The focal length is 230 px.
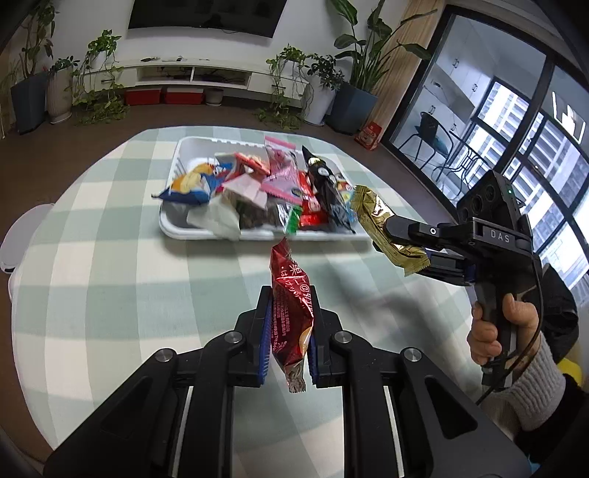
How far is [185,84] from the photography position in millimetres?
1611

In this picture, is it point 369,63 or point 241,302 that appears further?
point 369,63

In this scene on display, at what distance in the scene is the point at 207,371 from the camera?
0.198 ft

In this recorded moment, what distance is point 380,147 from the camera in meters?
2.727

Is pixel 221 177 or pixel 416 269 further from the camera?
pixel 221 177

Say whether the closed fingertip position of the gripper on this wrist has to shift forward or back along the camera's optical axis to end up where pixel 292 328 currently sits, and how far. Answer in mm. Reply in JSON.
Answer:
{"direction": "back", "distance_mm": 30}

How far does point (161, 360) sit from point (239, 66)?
2339mm

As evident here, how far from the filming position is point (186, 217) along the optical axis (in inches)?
9.04

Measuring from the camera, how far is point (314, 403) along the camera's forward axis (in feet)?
0.552

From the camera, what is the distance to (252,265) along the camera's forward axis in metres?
0.254

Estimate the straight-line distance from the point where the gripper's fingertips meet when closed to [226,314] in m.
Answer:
0.105

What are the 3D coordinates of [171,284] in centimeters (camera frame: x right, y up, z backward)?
(-11.9, -4.9, -20.6)

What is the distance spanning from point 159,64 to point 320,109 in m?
1.728

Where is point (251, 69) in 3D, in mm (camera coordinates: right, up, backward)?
(-341, 1550, -1673)

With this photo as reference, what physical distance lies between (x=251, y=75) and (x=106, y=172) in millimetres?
2000

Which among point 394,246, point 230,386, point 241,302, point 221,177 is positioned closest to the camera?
point 230,386

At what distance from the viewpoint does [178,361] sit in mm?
69

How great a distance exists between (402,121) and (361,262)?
3.097 meters

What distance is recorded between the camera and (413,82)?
2092mm

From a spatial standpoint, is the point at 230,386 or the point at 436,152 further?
the point at 436,152

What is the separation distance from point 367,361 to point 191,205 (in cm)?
21.7

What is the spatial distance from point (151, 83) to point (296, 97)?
143.9 centimetres

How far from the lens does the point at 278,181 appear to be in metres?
0.266

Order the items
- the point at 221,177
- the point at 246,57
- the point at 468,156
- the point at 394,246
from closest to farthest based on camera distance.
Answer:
the point at 394,246, the point at 221,177, the point at 246,57, the point at 468,156

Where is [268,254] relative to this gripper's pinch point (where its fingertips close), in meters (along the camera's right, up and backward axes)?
(-0.023, 0.013, -0.142)

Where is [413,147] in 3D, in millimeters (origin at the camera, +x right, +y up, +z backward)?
(1757, 1238, -2639)

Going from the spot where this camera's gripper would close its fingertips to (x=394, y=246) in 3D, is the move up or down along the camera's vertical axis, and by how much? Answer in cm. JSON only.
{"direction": "up", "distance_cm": 2.6}
